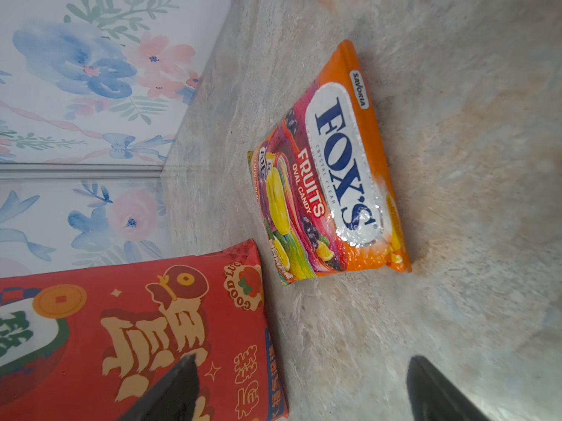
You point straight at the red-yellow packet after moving 1.2 centimetres right and 4.6 centimetres up.
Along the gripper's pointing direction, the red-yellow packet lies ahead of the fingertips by 10.4 centimetres.
